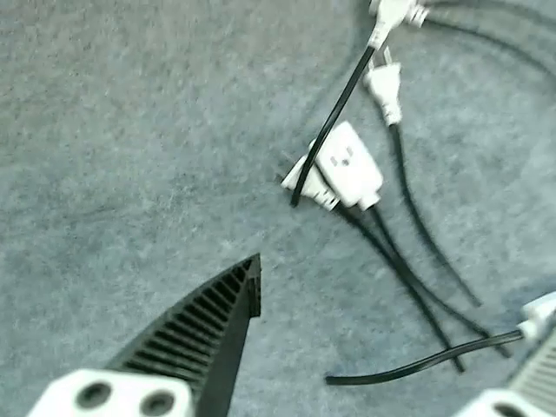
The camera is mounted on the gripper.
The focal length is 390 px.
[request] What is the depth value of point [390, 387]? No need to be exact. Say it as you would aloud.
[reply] Ten inches
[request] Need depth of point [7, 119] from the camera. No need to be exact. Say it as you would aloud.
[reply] Twelve inches
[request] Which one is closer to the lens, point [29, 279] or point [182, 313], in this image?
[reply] Point [182, 313]
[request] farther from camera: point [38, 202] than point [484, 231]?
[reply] Yes
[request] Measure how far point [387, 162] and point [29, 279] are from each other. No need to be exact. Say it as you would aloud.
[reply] Eleven inches
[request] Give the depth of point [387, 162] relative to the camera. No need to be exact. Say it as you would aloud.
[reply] Eleven inches
